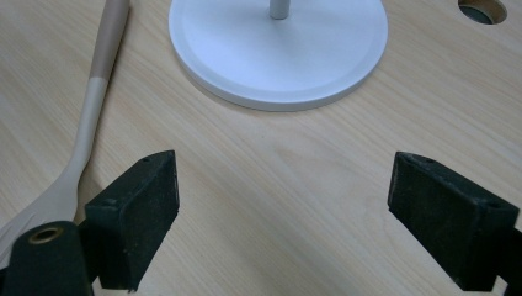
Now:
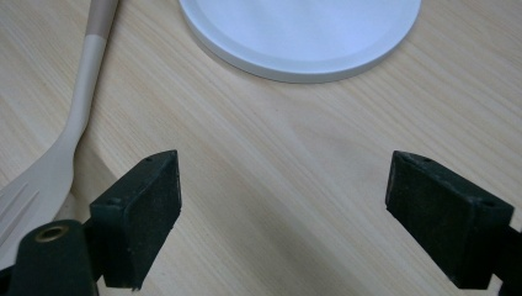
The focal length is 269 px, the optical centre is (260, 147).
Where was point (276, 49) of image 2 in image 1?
[260, 83]
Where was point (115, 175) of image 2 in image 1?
hidden
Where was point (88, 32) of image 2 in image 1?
[91, 75]
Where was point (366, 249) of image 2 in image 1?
[351, 263]
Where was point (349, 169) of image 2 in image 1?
[331, 188]
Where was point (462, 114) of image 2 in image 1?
[433, 132]
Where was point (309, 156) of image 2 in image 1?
[294, 177]
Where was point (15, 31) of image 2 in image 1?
[27, 77]
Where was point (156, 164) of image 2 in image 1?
on the gripper
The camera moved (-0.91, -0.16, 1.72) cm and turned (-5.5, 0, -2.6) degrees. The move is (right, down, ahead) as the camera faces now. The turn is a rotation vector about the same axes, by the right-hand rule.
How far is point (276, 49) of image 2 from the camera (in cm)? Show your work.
In image 1: (260, 83)
Lens distortion: small
With the camera's turn undone = (260, 83) rotated by (5.5, 0, 2.6) degrees = (264, 55)
Disparity in x = 264 − 276 = -12 px
Pixels from centre = 264 − 260 = 4 px
Depth = (focal length × move right − pixels from centre × move ahead) / disparity = (269 × (-0.91) − 4 × 1.72) / (-12) = (-244.79 − 6.88) / (-12) = -251.67 / (-12) = 21.0 cm
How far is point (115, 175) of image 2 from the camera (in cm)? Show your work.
In image 1: hidden, so can't triangulate
Depth ≈ 17.6 cm
